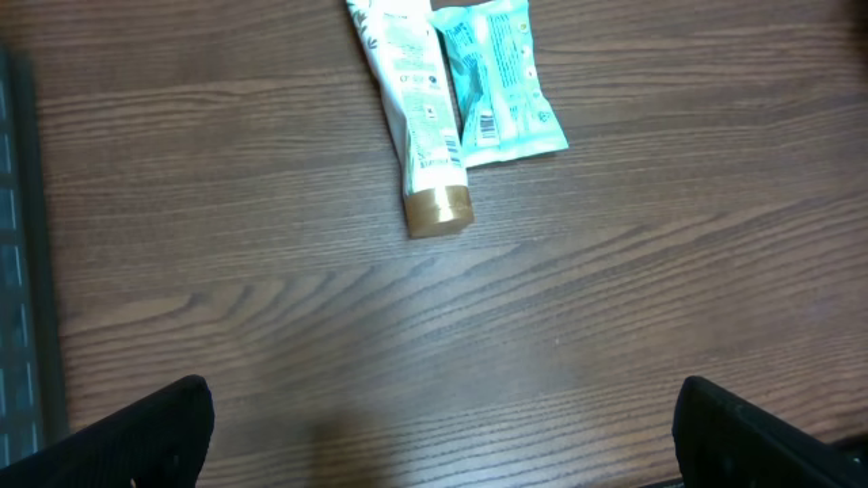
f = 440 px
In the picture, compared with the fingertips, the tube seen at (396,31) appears higher.
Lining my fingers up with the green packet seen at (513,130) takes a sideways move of 60mm to the right.
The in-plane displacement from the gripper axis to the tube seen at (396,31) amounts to 30mm to the left and 71mm up.
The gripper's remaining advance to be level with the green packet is 274mm.
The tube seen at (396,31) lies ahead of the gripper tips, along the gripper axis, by 296mm.
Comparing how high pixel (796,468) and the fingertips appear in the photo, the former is lower.
